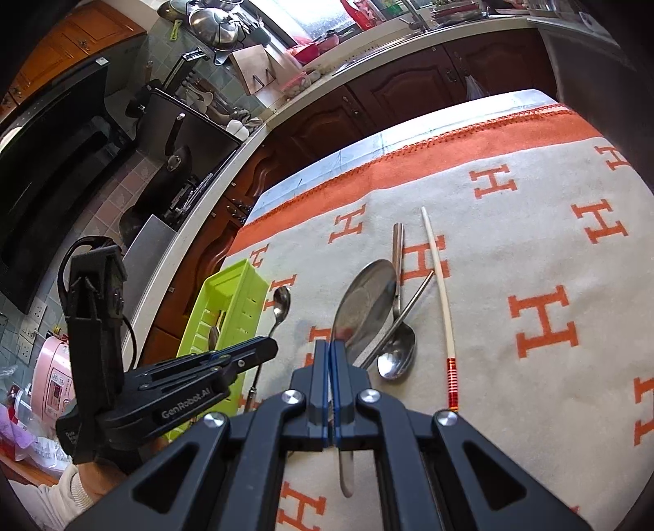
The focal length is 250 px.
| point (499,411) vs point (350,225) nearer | point (499,411) |
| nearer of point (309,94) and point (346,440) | point (346,440) |
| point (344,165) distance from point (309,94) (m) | 0.54 |
